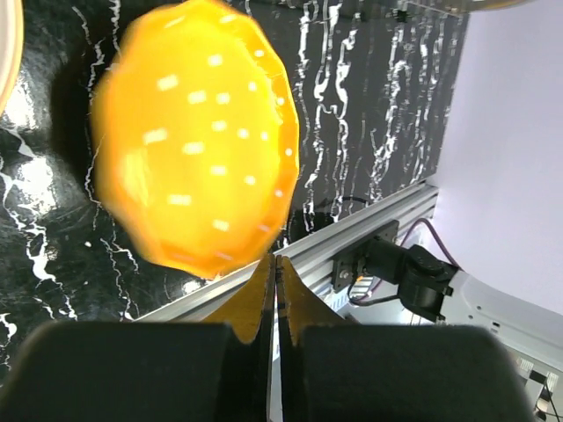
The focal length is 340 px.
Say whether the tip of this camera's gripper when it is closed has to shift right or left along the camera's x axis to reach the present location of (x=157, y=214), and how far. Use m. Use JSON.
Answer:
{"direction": "left", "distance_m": 0.085}

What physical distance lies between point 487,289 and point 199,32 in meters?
0.47

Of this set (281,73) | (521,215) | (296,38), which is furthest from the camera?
(521,215)

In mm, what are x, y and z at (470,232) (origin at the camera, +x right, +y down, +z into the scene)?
(420, 41, 763)

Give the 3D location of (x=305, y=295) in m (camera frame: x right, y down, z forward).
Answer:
(0.006, 0.023, 0.096)

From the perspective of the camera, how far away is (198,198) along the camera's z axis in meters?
0.26

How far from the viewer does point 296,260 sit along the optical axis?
0.44 metres

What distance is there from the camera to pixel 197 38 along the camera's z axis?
23.4cm

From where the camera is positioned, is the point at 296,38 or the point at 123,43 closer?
the point at 123,43

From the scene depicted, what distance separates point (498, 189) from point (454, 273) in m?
0.32

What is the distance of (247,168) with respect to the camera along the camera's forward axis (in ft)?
0.99

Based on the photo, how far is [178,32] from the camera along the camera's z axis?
0.722 feet

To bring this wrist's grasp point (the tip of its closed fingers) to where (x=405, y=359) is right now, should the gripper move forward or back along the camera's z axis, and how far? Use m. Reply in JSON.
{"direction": "back", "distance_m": 0.117}

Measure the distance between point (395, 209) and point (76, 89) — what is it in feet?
1.82

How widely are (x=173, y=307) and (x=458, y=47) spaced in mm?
664

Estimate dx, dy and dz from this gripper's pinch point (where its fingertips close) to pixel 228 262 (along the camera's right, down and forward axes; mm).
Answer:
(-46, 23, 149)

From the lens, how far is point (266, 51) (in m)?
0.28

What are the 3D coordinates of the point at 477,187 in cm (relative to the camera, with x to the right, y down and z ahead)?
(41.3, -5.7, 72.4)

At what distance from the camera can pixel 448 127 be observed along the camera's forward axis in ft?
2.35

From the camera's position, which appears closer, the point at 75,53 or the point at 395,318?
the point at 75,53

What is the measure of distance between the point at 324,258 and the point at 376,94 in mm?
238

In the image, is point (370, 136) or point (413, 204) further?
point (413, 204)

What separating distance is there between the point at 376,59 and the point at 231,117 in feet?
0.85

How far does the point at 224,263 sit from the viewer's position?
0.30 meters

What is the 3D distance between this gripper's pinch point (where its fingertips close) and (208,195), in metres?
0.14

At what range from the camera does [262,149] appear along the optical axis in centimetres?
31.5

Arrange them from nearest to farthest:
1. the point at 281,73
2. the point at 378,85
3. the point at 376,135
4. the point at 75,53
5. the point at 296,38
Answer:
the point at 75,53
the point at 281,73
the point at 296,38
the point at 378,85
the point at 376,135
